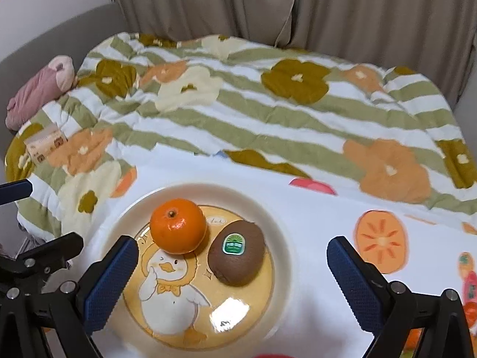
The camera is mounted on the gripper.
I'd like the distance from the camera to the plate. [millimetres] Answer: Approximately 214 mm
narrower than 100 mm, the kiwi? Answer: Yep
Let me know the depth of the kiwi. [millimetres] Answer: Approximately 185 mm
